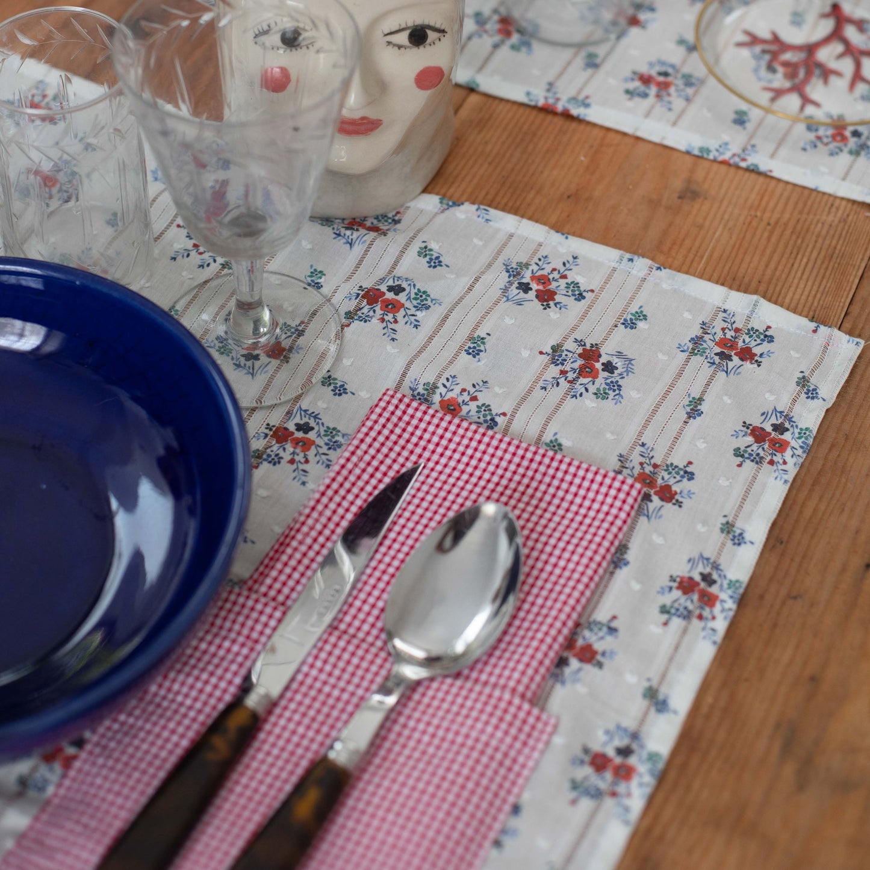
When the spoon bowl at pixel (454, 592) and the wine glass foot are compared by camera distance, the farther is the wine glass foot.
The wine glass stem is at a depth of 0.567 meters.
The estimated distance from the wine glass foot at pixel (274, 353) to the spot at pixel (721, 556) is 0.187 meters.
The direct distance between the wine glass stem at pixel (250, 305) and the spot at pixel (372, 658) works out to 0.155 meters.
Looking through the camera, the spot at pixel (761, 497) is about 0.543 meters away.
